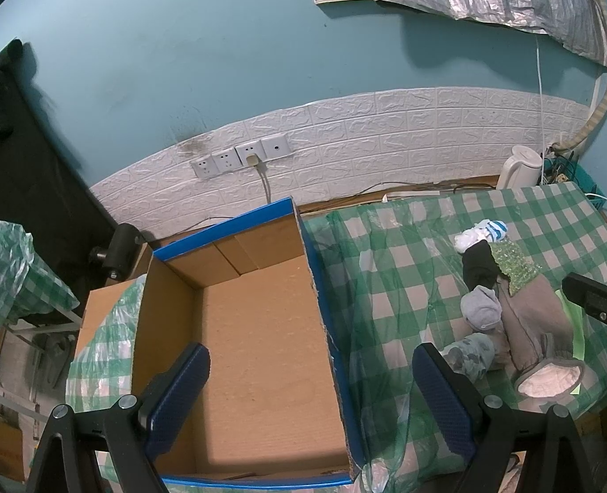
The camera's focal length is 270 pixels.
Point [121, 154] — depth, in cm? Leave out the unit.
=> 75.7
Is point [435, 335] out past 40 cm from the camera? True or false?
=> false
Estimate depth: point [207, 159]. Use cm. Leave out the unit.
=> 82.7
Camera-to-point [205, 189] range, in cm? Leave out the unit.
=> 92.1
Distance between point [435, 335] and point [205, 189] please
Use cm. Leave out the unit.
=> 87.1
